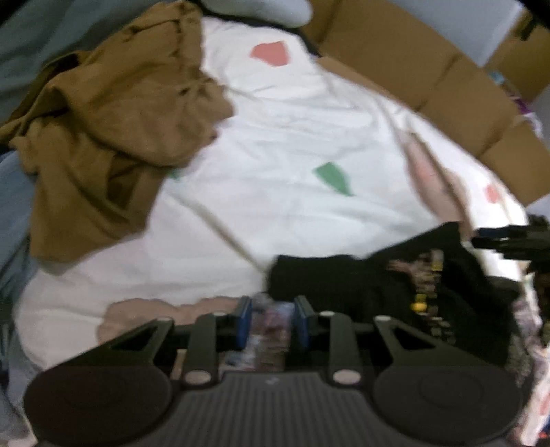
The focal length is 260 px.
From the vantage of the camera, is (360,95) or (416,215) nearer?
(416,215)

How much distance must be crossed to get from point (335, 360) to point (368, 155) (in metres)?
0.335

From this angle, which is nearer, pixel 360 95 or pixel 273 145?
pixel 273 145

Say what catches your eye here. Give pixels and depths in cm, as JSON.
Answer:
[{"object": "black knit garment", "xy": [343, 281], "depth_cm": 22.2}]

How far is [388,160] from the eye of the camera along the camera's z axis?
34.9 centimetres

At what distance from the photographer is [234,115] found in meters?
0.279

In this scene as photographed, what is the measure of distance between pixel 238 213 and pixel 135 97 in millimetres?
169

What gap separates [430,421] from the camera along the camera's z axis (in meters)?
0.037

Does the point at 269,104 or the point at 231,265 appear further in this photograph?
the point at 269,104

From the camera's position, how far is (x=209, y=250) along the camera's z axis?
0.215 m

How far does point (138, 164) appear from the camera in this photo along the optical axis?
20.9 cm

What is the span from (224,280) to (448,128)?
0.630m

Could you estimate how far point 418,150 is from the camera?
401 millimetres

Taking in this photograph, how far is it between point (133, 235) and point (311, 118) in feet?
0.897

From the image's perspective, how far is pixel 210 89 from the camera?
26.2 cm

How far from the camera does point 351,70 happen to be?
484 mm

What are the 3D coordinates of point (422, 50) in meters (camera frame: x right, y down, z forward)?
(0.325, -0.418, 0.362)

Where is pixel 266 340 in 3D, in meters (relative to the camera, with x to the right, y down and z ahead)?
(-0.005, 0.077, 0.190)
